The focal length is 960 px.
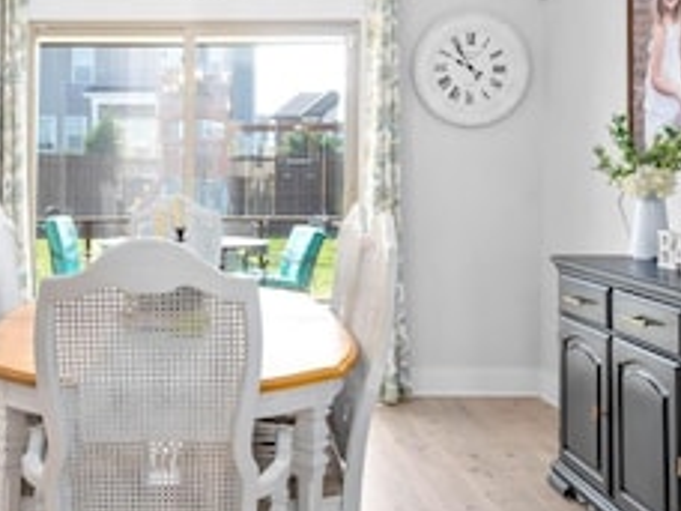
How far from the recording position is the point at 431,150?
523 centimetres

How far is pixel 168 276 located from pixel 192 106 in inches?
138

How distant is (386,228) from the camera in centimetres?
267

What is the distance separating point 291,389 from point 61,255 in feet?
8.78

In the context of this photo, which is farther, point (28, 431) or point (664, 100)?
point (664, 100)

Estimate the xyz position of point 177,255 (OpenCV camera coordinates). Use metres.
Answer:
(-0.30, 0.00, 1.76)

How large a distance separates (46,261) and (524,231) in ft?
8.69

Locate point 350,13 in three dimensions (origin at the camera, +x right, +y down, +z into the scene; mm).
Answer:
(48, -1307, 5095)

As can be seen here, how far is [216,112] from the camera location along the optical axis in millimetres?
5163

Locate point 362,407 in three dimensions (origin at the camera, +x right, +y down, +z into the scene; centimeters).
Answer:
(4, 37, 248)

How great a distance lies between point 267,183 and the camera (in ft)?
17.3

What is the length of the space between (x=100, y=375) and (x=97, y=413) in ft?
0.26

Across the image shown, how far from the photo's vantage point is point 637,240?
3.65 metres

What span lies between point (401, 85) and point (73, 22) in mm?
1799

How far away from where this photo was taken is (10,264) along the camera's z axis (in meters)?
3.08

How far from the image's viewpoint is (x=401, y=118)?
516 cm

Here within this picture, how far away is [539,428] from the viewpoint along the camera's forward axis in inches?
188

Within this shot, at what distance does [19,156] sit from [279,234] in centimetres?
147

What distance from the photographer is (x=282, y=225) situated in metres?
5.32
